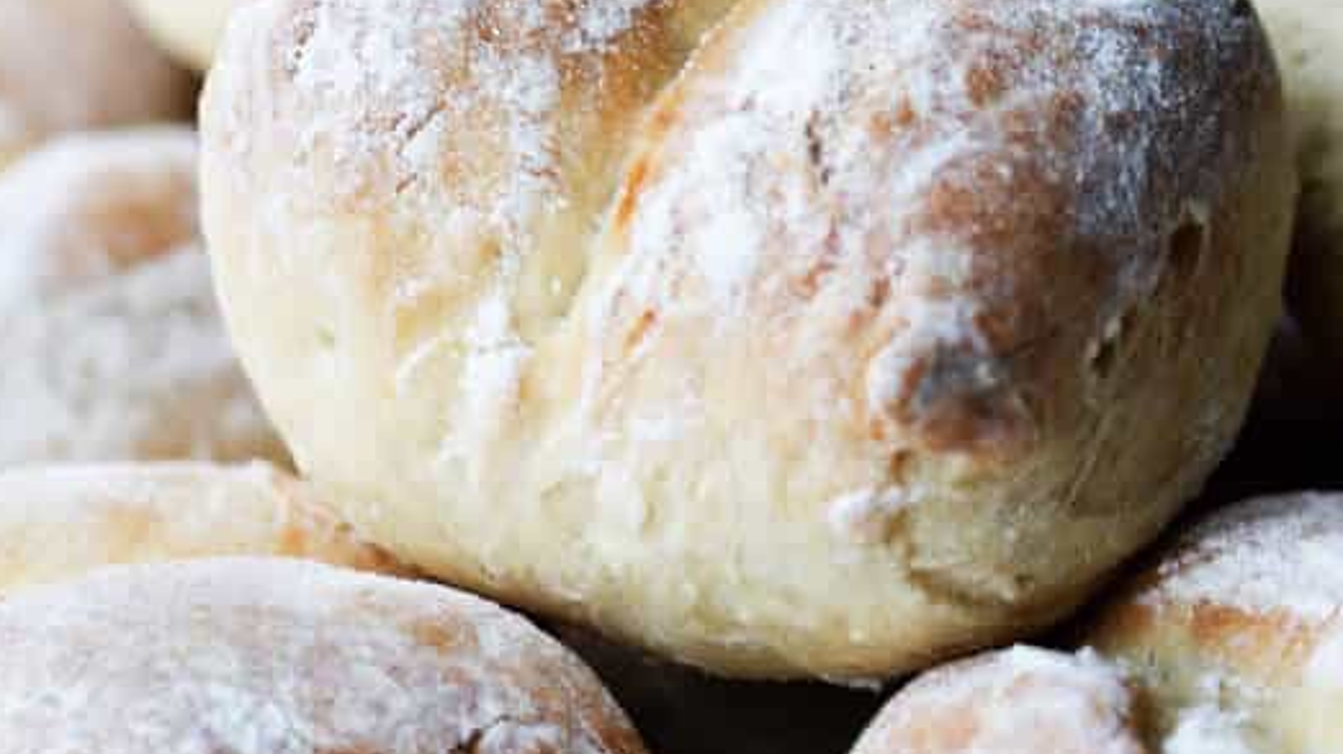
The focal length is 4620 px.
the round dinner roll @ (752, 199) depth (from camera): 33 centimetres
